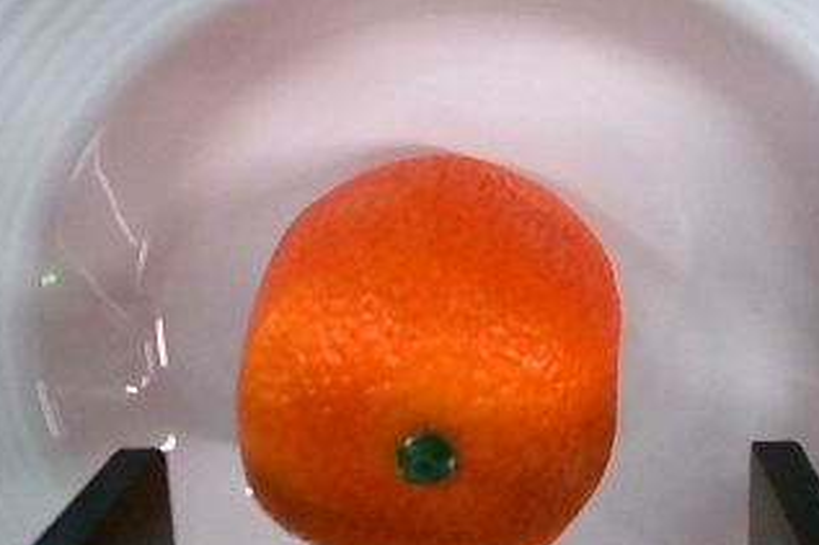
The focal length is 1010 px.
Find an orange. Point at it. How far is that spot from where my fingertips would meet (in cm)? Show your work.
Where the fingertips would meet: pixel (464, 510), depth ≈ 16.4 cm
Orange: pixel (430, 368), depth ≈ 13.5 cm
Forward = object depth - fingertip depth = 13.5 - 16.4 = -2.9 cm
Right of the fingertips ≈ -0.3 cm
Down from the fingertips ≈ -3.0 cm
Distance = sqrt(forward^2 + right^2 + down^2) = sqrt((-2.9)^2 + (-0.3)^2 + (-3.0)^2) = 4.2 cm
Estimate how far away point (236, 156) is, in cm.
17.5
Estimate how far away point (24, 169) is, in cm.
16.7
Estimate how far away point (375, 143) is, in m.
0.176
